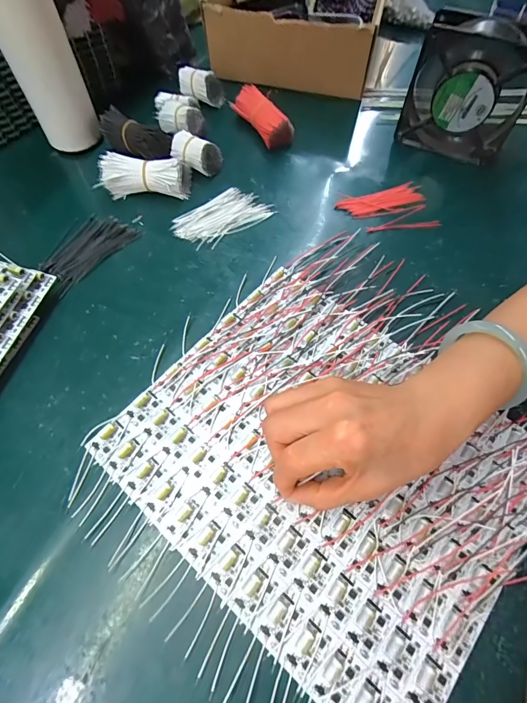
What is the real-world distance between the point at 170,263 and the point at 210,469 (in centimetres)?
21.1

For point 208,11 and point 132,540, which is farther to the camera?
point 208,11

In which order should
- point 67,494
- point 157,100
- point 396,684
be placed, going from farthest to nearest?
point 157,100 → point 67,494 → point 396,684

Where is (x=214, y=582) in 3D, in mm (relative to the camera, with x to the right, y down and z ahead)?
(-34, 158, 249)

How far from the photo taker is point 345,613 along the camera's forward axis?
242mm

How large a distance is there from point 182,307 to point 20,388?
0.503 ft

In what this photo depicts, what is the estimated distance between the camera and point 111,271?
36.2 cm

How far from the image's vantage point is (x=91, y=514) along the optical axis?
10.48 inches

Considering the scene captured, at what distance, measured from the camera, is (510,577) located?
0.247 m

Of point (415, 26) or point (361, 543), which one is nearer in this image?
point (361, 543)

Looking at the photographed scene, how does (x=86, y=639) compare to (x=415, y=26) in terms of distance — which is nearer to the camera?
(x=86, y=639)

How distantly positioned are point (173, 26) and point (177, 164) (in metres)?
0.209

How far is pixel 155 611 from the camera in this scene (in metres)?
0.239

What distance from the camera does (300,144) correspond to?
537 mm

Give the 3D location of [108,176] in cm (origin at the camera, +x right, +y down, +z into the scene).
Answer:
(-16.5, -18.5, 38.6)

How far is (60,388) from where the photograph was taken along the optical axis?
310 millimetres

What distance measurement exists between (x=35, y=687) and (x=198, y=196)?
432 mm

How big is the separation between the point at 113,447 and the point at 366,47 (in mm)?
496

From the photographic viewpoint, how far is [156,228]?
15.42 inches

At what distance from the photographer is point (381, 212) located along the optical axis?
402mm

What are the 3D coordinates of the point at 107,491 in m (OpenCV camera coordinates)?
(-0.117, 0.105, 0.273)

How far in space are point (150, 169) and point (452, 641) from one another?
476 millimetres

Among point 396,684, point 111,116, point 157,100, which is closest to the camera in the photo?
point 396,684
